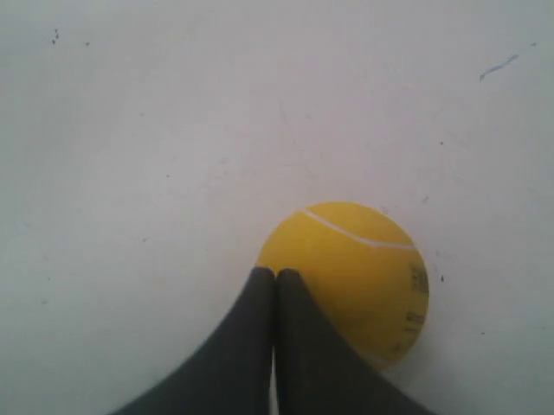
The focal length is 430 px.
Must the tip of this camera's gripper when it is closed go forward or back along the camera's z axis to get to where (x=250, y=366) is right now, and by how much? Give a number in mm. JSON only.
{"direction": "back", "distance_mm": 49}

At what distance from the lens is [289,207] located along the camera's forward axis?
7.20 inches

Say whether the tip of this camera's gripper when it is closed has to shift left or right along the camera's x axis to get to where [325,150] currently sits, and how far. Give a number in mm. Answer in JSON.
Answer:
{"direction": "right", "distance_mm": 23}

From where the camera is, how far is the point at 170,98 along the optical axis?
0.647 feet

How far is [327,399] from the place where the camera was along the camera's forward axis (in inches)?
2.46

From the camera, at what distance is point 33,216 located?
0.576 feet

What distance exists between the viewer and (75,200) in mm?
179

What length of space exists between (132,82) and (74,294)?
0.316ft

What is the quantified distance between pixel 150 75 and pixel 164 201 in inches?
2.45

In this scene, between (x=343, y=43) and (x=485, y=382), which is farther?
(x=343, y=43)

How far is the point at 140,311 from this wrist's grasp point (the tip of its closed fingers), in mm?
70

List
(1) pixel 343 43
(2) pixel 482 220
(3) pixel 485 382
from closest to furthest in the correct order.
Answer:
(3) pixel 485 382, (2) pixel 482 220, (1) pixel 343 43

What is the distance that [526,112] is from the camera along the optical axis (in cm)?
20.8

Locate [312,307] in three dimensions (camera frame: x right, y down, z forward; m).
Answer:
(0.008, 0.026, 0.095)

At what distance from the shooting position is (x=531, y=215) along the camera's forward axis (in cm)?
18.9

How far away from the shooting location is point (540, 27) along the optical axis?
0.229m

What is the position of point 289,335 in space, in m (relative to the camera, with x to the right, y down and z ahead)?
(0.003, 0.029, 0.084)

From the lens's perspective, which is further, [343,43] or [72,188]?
[343,43]

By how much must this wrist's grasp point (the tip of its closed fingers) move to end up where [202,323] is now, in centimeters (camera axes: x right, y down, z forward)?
(-2.8, 2.0, 4.5)

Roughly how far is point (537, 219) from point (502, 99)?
60 millimetres

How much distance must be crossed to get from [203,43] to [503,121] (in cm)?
14.8

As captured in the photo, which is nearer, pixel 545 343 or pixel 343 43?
pixel 545 343

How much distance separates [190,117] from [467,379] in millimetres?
157

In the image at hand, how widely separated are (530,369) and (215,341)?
0.146 m

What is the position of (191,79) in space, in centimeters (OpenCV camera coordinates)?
(-3.9, -5.2, 20.0)

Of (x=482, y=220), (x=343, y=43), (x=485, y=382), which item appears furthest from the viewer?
(x=343, y=43)

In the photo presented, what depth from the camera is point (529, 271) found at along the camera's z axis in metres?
0.180
